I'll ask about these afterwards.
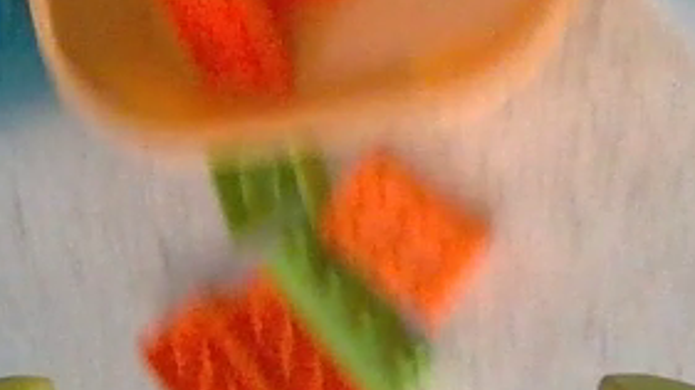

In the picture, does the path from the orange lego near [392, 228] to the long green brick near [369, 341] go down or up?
Down
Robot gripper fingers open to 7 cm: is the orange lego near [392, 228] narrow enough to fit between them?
Yes
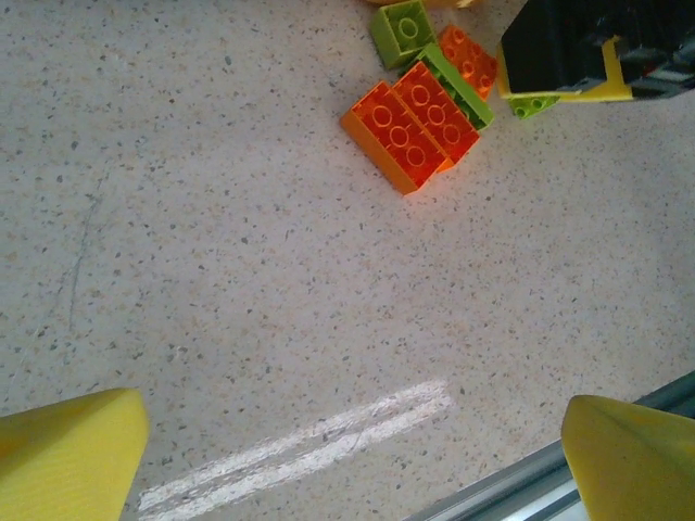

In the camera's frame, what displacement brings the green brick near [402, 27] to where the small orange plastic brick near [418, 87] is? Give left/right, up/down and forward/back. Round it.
1 cm right / 4 cm down / 1 cm back
